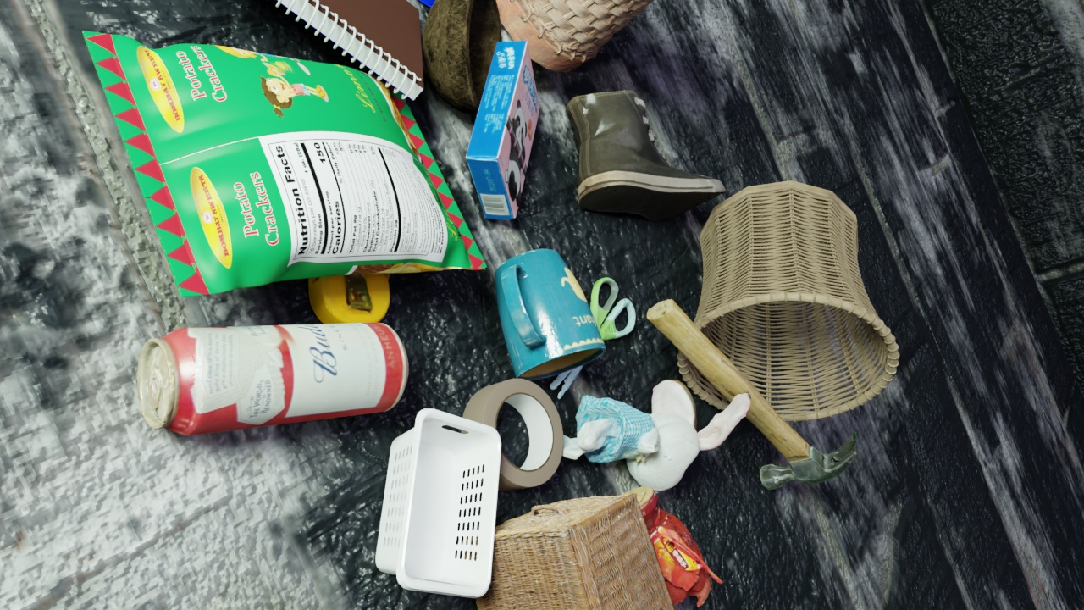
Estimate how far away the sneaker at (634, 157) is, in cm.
90.2
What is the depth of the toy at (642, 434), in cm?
75.5
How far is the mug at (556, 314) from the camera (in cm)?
69.4
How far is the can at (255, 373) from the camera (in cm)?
52.4
